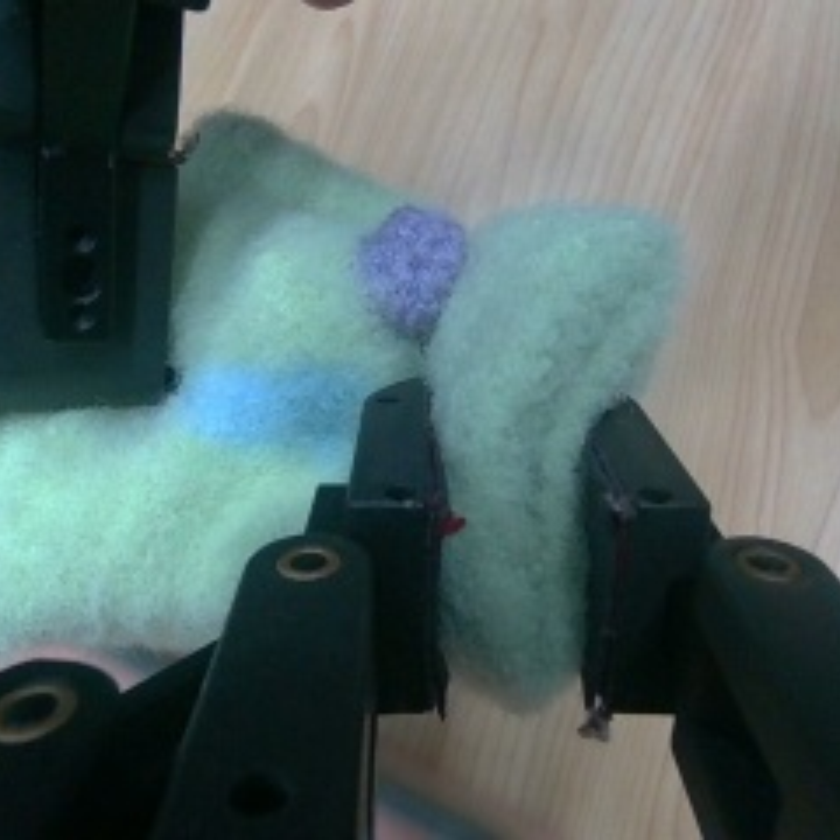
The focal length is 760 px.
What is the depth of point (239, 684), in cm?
5.5
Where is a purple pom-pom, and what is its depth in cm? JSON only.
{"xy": [414, 250], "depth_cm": 9.6}
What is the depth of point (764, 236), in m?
0.24
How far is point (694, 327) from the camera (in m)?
0.24
